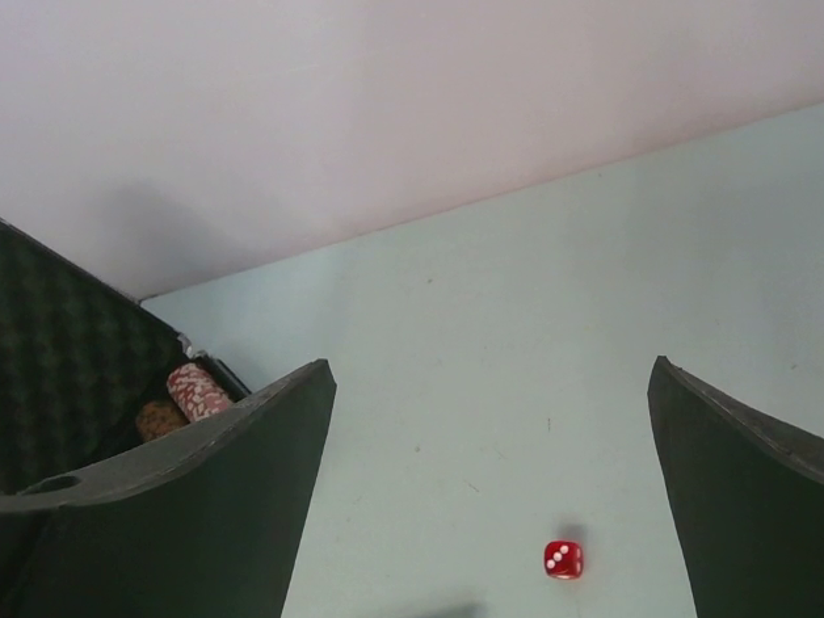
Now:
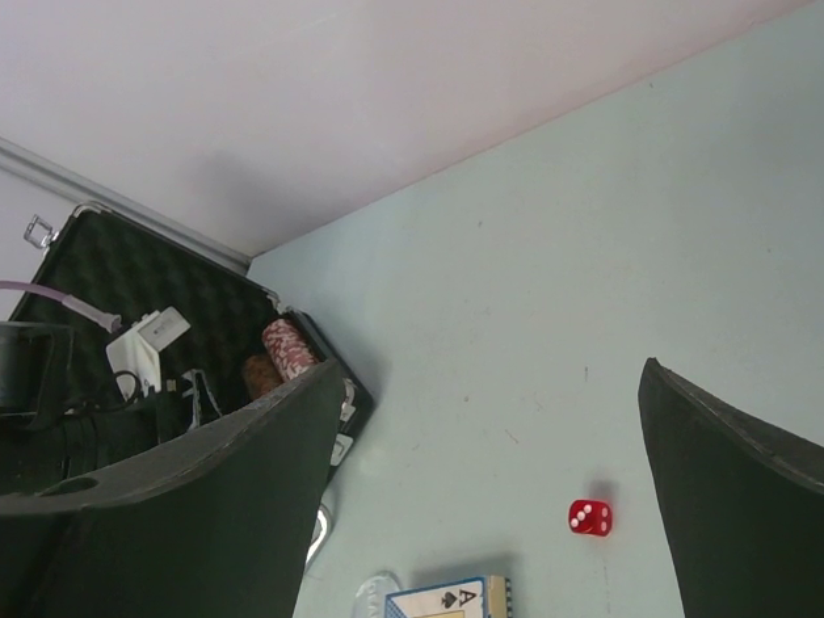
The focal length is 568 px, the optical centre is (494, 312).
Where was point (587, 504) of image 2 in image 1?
[563, 545]
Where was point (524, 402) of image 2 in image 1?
[483, 451]
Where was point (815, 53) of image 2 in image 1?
[740, 167]
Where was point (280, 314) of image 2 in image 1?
[190, 358]
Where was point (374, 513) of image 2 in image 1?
[304, 574]
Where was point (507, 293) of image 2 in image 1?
[461, 347]
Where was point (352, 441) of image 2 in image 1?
hidden
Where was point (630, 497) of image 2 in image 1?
[599, 539]
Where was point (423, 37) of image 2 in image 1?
[398, 101]
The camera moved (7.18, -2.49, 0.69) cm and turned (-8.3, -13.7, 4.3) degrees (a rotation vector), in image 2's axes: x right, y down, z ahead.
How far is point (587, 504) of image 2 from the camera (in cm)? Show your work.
In image 1: (563, 545)
Lens distortion: small
Corrected for the turn = (563, 545) rotated by (8.3, 13.7, -4.3) degrees = (716, 454)
Parallax in x = 716 - 587 = 129 px
Pixels from centre = 716 - 494 = 222 px
Depth = (focal length * move right - pixels from centre * move ahead) / parallax = (568 * 7.18 - 222 * 0.69) / 129 = (4078.24 - 153.18) / 129 = 3925.06 / 129 = 30.4 cm
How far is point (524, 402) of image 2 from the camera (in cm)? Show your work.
In image 1: (483, 451)
Lens distortion: small
Corrected for the turn = (483, 451) rotated by (8.3, 13.7, -4.3) degrees = (627, 364)
Parallax in x = 627 - 524 = 103 px
Pixels from centre = 627 - 494 = 133 px
Depth = (focal length * move right - pixels from centre * move ahead) / parallax = (568 * 7.18 - 133 * 0.69) / 103 = (4078.24 - 91.77) / 103 = 3986.47 / 103 = 38.7 cm
